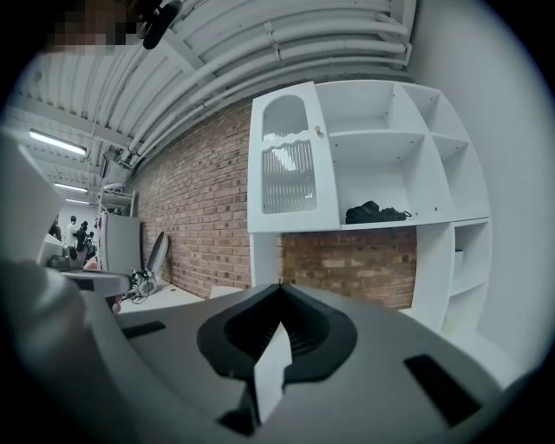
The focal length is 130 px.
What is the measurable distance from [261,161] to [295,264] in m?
0.544

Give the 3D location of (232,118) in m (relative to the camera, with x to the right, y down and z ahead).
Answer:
(-0.435, -0.925, 0.980)

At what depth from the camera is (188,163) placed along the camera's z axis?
1102mm

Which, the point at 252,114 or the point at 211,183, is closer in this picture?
the point at 252,114

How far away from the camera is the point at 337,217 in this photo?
34.9 cm

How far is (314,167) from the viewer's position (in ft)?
1.255

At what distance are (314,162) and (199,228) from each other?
99.1 cm

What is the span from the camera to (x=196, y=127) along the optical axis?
3.810ft

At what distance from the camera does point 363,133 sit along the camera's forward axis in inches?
14.17

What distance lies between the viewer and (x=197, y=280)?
0.936m

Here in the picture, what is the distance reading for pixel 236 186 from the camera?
0.874 metres

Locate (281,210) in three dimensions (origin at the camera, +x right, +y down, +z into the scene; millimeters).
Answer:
(3, -31, 423)

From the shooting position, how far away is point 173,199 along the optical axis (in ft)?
3.692

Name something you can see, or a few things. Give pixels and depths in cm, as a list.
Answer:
- small knob (318, 131): 37.5 cm

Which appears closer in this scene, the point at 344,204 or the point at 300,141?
the point at 300,141

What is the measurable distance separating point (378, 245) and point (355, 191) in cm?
30.7

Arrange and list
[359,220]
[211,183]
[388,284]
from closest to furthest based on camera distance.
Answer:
[359,220]
[388,284]
[211,183]

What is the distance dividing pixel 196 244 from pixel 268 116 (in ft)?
3.375
